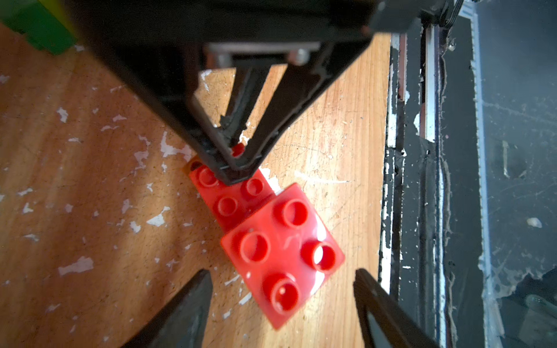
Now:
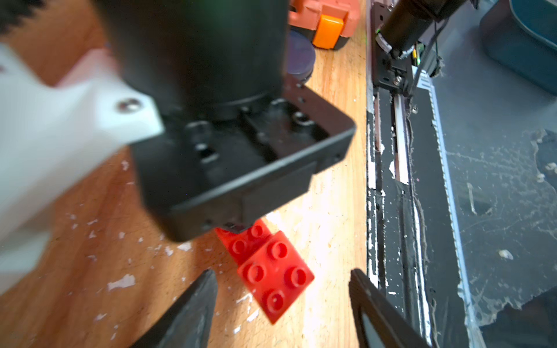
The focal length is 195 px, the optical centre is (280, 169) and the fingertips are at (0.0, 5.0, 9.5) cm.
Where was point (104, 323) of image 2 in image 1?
[59, 314]
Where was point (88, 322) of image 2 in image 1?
[37, 315]
